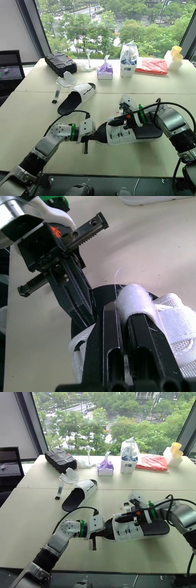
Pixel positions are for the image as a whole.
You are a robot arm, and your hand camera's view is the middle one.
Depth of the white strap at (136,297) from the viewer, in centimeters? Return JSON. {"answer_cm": 8.3}
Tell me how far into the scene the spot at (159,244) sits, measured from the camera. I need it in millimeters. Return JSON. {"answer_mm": 199}
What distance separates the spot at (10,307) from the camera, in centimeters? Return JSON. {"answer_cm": 25.2}
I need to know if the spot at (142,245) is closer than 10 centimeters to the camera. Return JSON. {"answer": false}
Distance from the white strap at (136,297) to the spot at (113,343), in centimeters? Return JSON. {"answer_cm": 3.1}
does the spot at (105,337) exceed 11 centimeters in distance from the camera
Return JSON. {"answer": false}
